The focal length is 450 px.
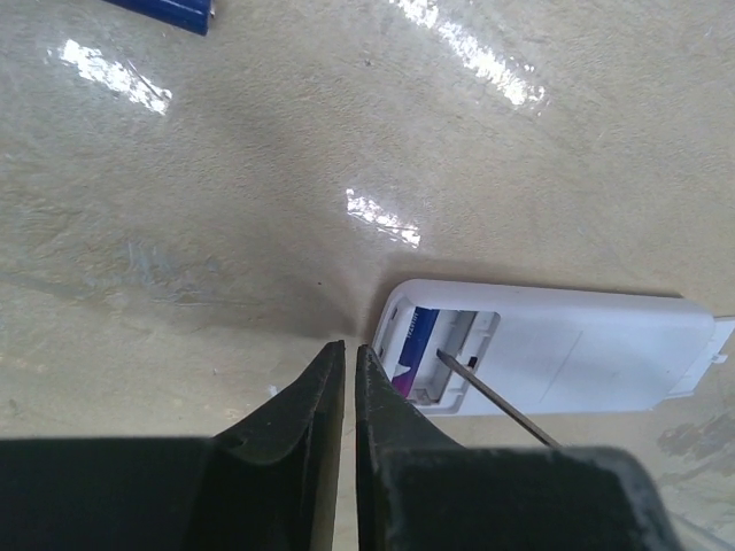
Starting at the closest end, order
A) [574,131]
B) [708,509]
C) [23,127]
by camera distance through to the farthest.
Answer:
[23,127], [574,131], [708,509]

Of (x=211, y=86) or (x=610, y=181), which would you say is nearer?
(x=211, y=86)

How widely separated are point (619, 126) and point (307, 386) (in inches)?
4.62

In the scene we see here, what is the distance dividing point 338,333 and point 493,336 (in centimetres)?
5.3

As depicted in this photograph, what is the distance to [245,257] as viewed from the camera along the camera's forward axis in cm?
13.2

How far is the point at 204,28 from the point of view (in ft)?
0.300

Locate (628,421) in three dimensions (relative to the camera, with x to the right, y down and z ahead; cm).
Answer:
(13.2, 7.4, 23.0)

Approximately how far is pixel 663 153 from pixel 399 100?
0.090 m

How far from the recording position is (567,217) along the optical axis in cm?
14.8

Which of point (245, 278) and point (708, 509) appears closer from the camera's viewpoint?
point (245, 278)

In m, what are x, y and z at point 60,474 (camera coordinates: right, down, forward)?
(-0.023, 0.014, 0.032)

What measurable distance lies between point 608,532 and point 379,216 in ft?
0.362

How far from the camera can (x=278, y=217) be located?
127 mm

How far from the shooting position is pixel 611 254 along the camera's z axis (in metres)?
0.161

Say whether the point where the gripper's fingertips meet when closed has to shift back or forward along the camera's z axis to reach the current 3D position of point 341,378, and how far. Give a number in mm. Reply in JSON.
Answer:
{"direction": "back", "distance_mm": 39}

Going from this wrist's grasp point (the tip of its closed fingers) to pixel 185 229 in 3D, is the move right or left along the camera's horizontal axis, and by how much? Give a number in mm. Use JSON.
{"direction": "left", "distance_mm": 44}

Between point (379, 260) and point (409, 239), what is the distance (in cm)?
1.1

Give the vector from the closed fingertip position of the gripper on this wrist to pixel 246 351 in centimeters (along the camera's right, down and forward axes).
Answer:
(-3.6, 0.0, 0.4)

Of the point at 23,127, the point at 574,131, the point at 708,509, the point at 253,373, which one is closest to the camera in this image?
the point at 23,127

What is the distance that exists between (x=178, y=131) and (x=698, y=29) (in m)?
0.141

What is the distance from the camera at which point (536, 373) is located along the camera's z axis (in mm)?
167

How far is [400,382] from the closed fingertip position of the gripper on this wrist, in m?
0.023

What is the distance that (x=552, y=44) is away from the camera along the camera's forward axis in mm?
115

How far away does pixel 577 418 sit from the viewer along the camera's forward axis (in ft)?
0.716

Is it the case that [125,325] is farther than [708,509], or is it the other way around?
[708,509]

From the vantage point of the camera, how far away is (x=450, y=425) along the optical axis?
200mm

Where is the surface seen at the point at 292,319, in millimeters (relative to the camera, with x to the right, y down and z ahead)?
(-27, 13, 148)
